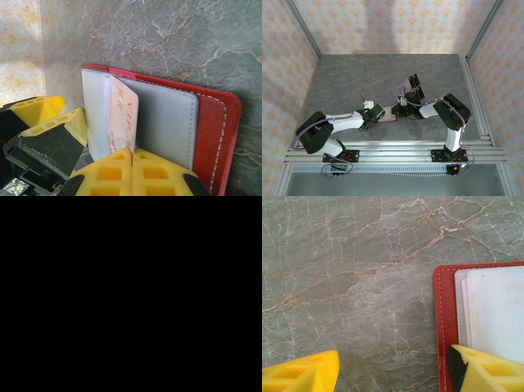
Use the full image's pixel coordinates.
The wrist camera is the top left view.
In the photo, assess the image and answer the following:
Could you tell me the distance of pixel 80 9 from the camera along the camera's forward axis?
7.25 inches

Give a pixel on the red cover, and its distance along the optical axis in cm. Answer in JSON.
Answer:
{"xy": [213, 122], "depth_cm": 6.1}

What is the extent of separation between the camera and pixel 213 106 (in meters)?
0.060

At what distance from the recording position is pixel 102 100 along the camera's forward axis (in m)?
0.137

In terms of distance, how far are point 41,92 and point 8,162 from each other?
507 mm

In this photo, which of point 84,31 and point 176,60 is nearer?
point 176,60

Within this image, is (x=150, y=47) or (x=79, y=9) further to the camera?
(x=79, y=9)

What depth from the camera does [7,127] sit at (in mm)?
190

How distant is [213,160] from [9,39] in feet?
2.066

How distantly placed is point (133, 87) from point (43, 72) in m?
0.582

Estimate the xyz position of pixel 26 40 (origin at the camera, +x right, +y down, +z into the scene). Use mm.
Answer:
(-346, -183, 515)

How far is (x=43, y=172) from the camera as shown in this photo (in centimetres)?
14.5

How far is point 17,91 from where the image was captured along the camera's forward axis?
546 mm

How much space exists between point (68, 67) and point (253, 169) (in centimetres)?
25.9

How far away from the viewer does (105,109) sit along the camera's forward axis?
13.5 cm

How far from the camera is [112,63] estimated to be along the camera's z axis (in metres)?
0.131

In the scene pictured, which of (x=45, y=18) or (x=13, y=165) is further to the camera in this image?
(x=45, y=18)

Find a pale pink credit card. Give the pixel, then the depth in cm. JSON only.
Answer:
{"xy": [122, 110], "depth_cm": 9.9}

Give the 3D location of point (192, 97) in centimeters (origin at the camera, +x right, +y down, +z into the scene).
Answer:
(2.4, 0.0, 6.5)
